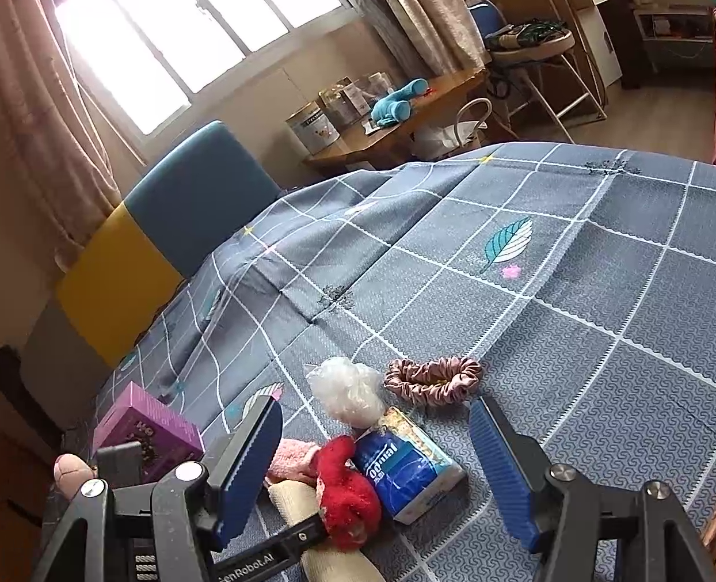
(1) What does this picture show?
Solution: An open black gripper with blue pads reaches over a bed with a checked cover, where a scrunchie, a blue pack, a purple box and other small items lie, with a window and a wooden desk behind.
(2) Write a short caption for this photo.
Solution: Robot gripper above a cluttered bed
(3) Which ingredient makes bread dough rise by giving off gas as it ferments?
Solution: Yeast
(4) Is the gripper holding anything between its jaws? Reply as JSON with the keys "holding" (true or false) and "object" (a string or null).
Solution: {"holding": false, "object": null}
(5) What's the distance from my viewpoint to the blue tissue pack seen at column 405, row 467, in cm? Reply in plain English.
Solution: Maybe 20.5 centimetres.
